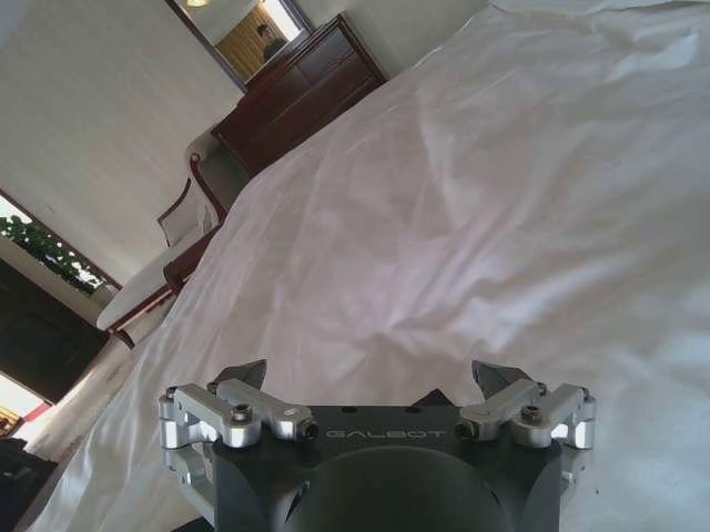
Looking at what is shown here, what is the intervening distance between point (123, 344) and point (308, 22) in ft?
10.778

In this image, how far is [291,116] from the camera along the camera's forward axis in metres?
2.937

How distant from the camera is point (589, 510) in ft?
0.662

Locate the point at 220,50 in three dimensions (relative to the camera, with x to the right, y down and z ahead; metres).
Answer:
(-0.944, -1.600, 3.125)

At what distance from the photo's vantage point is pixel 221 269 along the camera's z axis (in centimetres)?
98.0

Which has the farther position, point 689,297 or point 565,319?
point 565,319

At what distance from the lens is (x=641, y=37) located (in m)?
0.510

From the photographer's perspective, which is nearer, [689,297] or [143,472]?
[689,297]

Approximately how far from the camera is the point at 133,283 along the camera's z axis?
12.315ft

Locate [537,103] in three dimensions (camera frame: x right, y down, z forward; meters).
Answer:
(0.226, -0.201, 0.519)

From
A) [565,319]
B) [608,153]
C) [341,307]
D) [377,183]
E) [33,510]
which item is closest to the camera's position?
[565,319]

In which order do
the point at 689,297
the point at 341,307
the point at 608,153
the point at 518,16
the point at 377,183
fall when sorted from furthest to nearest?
the point at 518,16
the point at 377,183
the point at 341,307
the point at 608,153
the point at 689,297

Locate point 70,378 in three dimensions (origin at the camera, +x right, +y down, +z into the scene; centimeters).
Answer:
(-284.1, 110.2, 436.5)

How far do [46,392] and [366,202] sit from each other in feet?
15.534

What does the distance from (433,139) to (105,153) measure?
3.762 m

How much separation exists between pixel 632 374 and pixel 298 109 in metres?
2.953

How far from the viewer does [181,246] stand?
139.40 inches

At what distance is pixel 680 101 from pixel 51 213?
4713mm

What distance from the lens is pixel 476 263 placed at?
401 mm

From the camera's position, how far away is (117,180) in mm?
3744

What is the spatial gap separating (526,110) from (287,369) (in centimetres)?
41.9

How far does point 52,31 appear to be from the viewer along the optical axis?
3.141m

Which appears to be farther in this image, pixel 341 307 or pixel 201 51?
pixel 201 51
